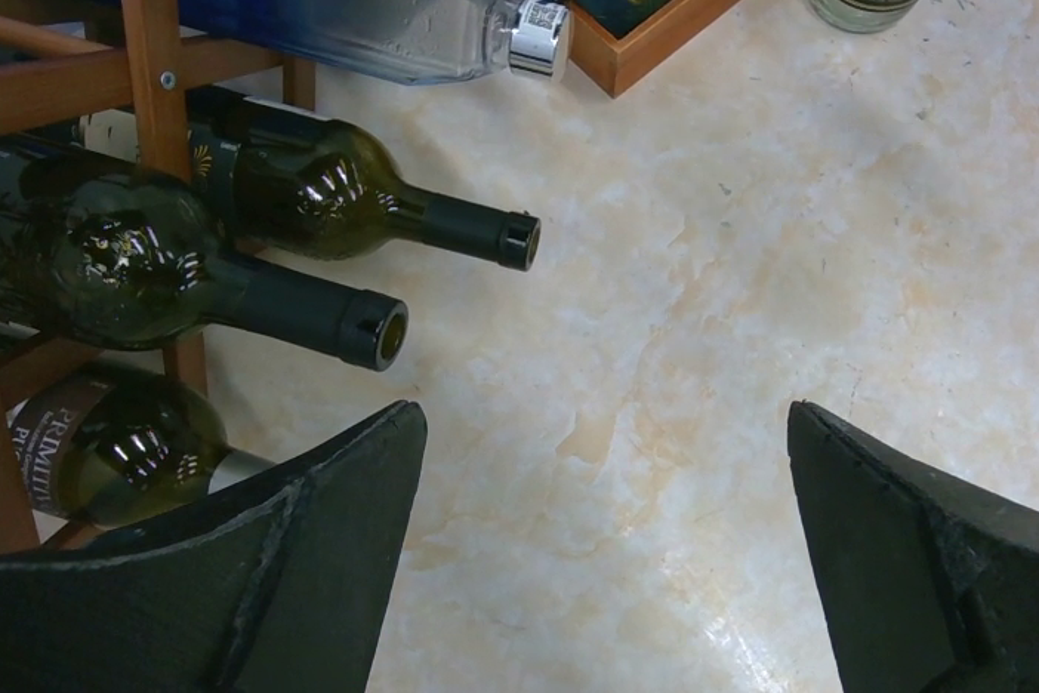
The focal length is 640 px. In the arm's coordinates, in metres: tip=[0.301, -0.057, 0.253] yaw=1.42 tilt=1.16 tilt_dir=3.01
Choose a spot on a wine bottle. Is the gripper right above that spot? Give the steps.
Wine bottle: pixel (101, 264)
Where the gripper would land: (622, 486)
Error right in the image: about -0.186 m
Error up in the image: about 0.067 m
Image right, in the arm's axes = (cos(yaw), sin(yaw)) = (cos(1.42), sin(1.42)) = (0.150, 0.989)
Image up, in the arm's axes = (-sin(yaw), cos(yaw)) = (-0.989, 0.150)
Move = error right * image right + error up * image up = -0.186 * (0.150, 0.989) + 0.067 * (-0.989, 0.150) = (-0.094, -0.174) m
Goal = tip + move = (0.301, -0.057) + (-0.094, -0.174) = (0.207, -0.231) m
Distance to move = sqrt((-0.094)^2 + (-0.174)^2) = 0.198 m
Lined up (within 0.02 m)? 0.198 >= 0.02, so no
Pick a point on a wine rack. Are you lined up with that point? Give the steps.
Wine rack: pixel (88, 77)
Where the gripper would land: (622, 486)
Error right in the image: about -0.202 m
Error up in the image: about 0.141 m
Image right, in the arm's axes = (cos(yaw), sin(yaw)) = (cos(1.42), sin(1.42)) = (0.150, 0.989)
Image up, in the arm's axes = (-sin(yaw), cos(yaw)) = (-0.989, 0.150)
Move = error right * image right + error up * image up = -0.202 * (0.150, 0.989) + 0.141 * (-0.989, 0.150) = (-0.170, -0.179) m
Goal = tip + move = (0.301, -0.057) + (-0.170, -0.179) = (0.131, -0.236) m
Distance to move = sqrt((-0.170)^2 + (-0.179)^2) = 0.247 m
Lined up (within 0.02 m)? 0.247 >= 0.02, so no
